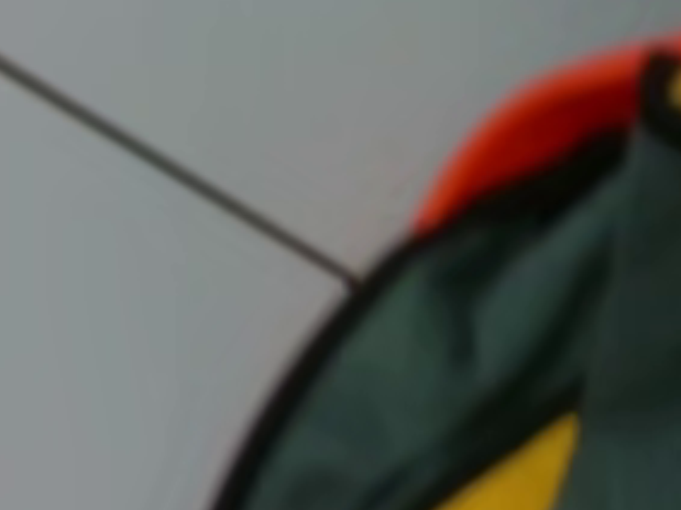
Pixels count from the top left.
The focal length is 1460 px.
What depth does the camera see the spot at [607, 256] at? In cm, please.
36.9 cm.
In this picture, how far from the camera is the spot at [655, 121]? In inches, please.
13.0 in.
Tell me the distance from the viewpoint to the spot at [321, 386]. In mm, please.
375 mm.
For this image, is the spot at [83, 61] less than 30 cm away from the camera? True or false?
False.
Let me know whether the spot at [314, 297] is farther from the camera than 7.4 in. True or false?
True.
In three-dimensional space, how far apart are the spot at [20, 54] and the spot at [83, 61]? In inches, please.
0.6 in.
